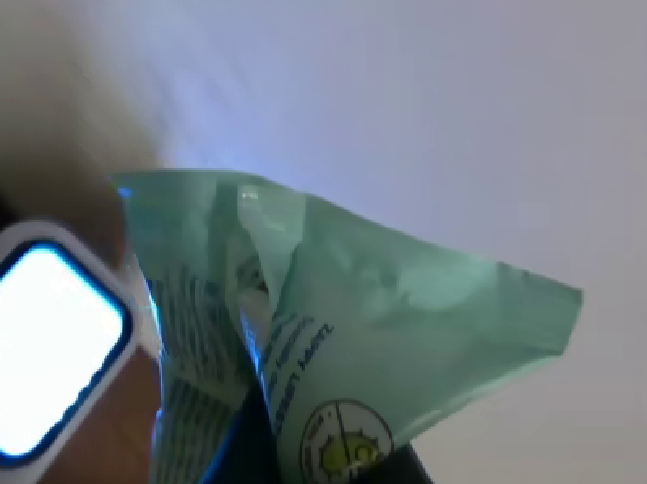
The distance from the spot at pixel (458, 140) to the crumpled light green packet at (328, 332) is 161 millimetres.
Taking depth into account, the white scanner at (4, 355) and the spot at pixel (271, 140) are 148 millimetres apart.
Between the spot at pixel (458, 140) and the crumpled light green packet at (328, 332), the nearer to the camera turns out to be the crumpled light green packet at (328, 332).
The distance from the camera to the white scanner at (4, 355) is 216 millimetres.
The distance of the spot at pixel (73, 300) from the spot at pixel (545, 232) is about 222 millimetres.
